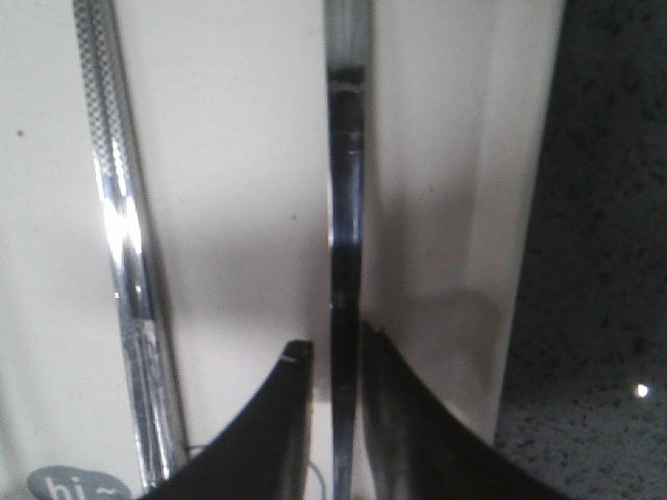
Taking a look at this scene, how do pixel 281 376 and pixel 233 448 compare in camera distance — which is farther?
pixel 281 376

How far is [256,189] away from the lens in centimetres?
11.9

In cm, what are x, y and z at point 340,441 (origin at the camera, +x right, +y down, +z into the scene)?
(0.3, 5.3, 13.4)

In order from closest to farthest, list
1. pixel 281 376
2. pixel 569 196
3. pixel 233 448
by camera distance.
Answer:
pixel 233 448, pixel 281 376, pixel 569 196

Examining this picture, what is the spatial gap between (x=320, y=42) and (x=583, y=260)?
0.252ft

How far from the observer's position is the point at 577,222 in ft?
0.383

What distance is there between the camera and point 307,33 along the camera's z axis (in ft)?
0.353

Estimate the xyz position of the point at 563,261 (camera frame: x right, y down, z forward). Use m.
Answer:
(0.054, 0.006, 0.120)

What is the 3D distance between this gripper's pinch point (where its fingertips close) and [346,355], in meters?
0.010

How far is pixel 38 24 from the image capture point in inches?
4.40

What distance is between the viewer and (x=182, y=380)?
5.40 inches

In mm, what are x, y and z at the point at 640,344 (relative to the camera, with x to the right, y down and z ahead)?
(74, 26, 124)

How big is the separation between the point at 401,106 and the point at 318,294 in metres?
0.048

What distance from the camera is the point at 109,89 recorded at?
0.374 feet

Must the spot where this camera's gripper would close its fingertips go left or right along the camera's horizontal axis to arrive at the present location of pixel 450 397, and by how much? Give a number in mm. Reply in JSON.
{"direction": "right", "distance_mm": 28}

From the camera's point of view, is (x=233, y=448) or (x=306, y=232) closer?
(x=233, y=448)

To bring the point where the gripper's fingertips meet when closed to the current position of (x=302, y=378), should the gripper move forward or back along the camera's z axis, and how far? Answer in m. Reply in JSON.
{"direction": "back", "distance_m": 0.022}

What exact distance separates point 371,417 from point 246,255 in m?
0.048

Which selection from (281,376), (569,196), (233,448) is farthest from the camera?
(569,196)

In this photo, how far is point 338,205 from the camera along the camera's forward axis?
0.116m

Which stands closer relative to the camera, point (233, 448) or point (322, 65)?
point (233, 448)

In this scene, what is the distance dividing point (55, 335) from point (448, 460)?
110 millimetres

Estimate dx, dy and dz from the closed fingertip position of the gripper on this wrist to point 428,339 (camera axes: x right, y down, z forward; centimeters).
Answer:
(2.1, -0.7, 1.0)

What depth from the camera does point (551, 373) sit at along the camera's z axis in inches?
5.05

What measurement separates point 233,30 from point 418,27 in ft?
0.126

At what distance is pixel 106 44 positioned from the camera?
0.111 metres

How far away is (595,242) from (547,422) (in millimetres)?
49
